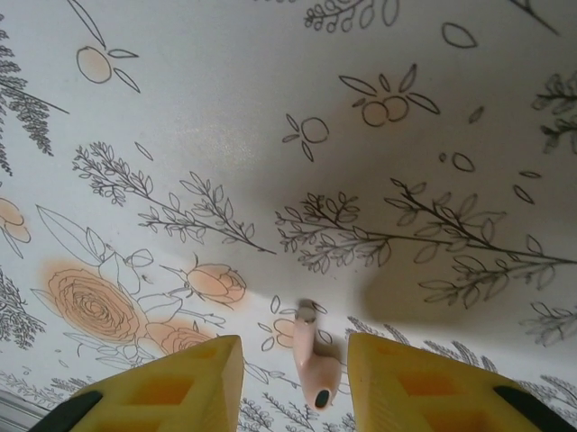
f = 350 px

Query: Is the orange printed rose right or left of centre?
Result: left
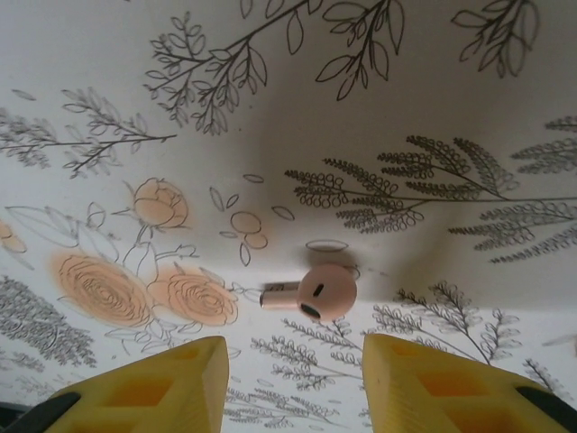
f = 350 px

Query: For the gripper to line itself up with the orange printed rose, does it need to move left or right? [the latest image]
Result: left
